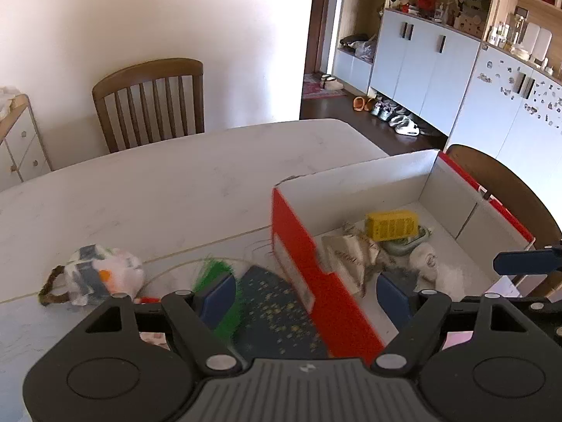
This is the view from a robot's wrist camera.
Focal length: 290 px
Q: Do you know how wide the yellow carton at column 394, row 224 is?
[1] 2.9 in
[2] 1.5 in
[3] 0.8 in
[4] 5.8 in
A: 2
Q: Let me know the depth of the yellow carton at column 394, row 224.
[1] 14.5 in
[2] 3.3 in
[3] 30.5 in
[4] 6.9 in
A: 1
